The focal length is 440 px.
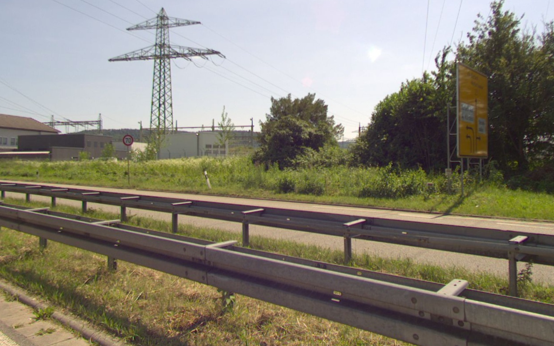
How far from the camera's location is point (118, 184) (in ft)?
97.5

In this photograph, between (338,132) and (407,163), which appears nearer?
(407,163)

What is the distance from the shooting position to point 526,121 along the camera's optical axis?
22.7m

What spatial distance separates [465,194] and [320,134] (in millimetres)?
16108

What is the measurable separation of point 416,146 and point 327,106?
1243 centimetres

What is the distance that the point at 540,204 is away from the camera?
1520 cm

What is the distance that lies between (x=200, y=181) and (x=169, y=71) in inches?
1721

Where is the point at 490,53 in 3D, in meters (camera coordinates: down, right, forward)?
(-6.05, 11.11, 22.62)

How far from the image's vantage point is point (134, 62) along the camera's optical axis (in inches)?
2649

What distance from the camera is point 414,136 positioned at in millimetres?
26088

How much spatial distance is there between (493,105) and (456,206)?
28.4 ft

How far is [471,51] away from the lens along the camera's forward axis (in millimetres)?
24314

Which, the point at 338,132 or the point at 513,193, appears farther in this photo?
the point at 338,132

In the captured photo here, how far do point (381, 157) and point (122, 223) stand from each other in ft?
62.1

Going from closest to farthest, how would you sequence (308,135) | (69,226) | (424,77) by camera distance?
1. (69,226)
2. (424,77)
3. (308,135)

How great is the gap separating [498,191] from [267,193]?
9962mm

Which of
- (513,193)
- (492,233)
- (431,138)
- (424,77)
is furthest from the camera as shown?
(431,138)

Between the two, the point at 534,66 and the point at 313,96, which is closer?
the point at 534,66

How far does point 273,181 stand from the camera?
73.7ft

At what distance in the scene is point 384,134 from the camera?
27.1m

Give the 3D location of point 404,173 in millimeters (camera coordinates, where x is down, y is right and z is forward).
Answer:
(15, 5831, 20229)

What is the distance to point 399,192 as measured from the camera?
17.3 m

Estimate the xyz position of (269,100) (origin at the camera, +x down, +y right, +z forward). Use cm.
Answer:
(-590, -57, 3648)
